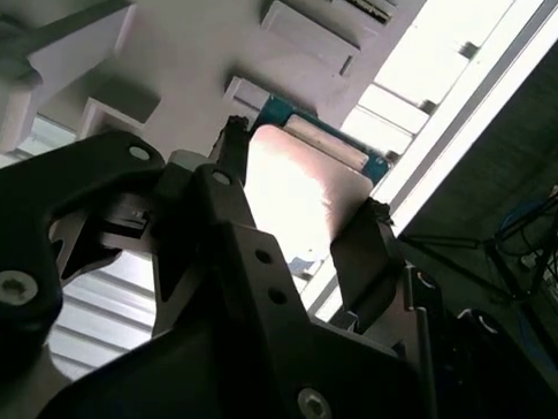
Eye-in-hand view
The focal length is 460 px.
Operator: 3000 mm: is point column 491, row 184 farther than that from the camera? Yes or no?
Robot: No
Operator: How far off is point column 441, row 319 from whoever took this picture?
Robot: 101 mm
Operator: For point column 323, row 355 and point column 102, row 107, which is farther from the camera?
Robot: Point column 102, row 107
